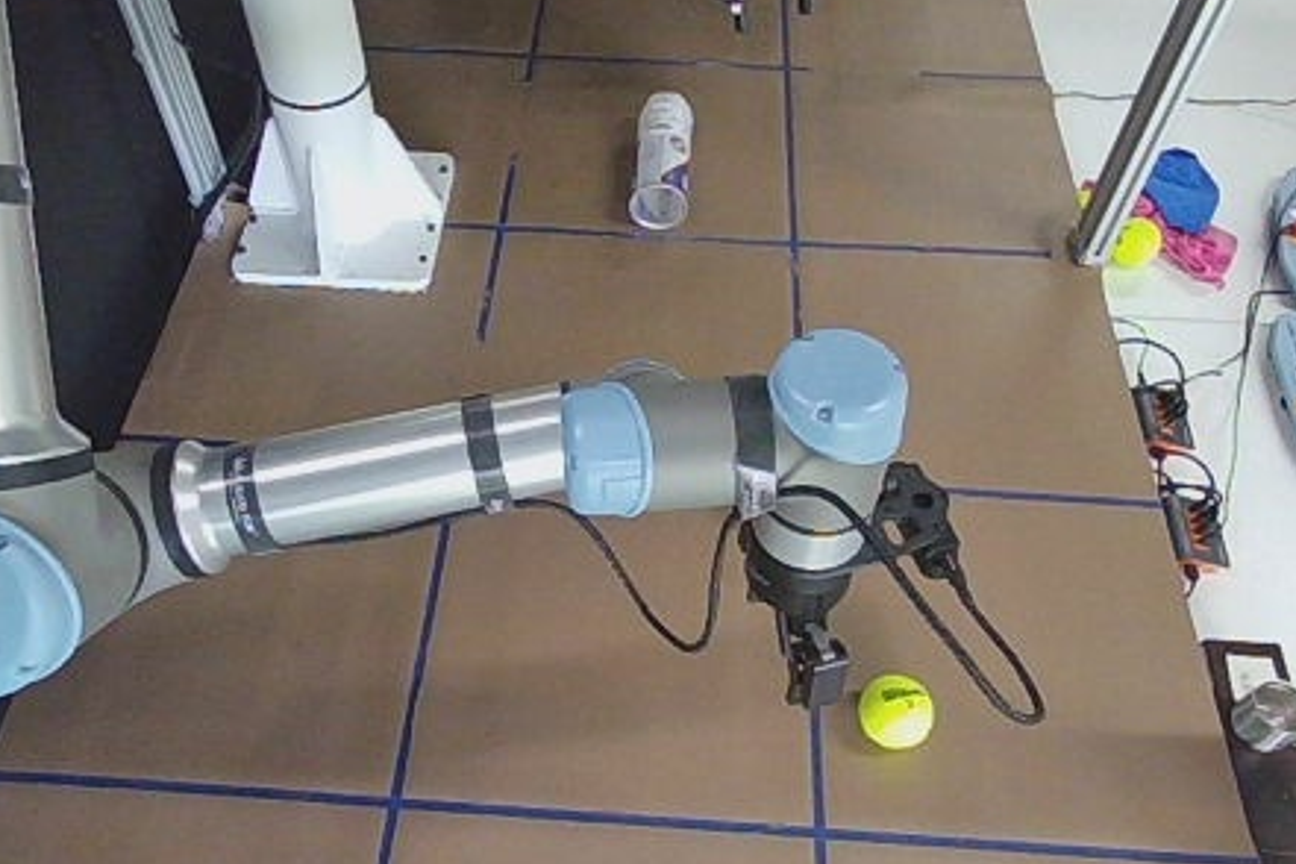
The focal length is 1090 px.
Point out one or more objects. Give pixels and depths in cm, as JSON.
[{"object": "pink cloth", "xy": [1212, 251], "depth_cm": 157.9}, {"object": "blue cloth", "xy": [1182, 189], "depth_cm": 164.8}, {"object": "silver metal cup", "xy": [1273, 715], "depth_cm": 108.2}, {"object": "aluminium frame post", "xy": [1179, 74], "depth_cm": 120.0}]
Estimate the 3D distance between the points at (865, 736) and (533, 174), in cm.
91.7
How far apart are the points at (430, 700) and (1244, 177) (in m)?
1.510
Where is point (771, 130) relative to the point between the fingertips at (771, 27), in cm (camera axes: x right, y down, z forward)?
3.7, 5.0, 23.5
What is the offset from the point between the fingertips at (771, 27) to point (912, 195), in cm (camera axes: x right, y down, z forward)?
22.1, 17.1, 14.6
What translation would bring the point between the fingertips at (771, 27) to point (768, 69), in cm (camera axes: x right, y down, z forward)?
4.6, -7.6, 32.2
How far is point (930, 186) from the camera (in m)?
1.530
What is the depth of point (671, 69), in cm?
169.1
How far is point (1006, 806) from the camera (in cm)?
102.0
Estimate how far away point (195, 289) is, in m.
1.407
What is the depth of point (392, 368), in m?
1.336
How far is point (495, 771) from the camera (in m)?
1.039
